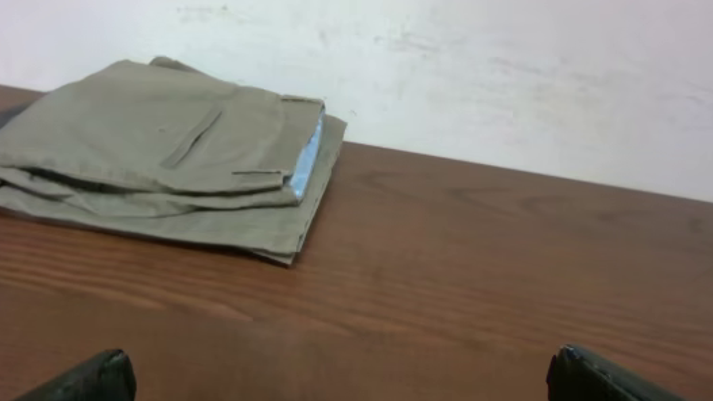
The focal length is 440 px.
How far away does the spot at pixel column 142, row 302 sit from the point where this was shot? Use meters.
0.307 m
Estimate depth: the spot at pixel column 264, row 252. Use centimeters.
35.0 cm
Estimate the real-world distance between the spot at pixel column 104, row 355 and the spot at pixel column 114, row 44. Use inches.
22.2 in
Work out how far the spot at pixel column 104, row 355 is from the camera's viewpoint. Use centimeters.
8.4 cm
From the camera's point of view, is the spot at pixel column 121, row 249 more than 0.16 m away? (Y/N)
Y
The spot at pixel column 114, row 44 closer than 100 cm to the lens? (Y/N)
Y
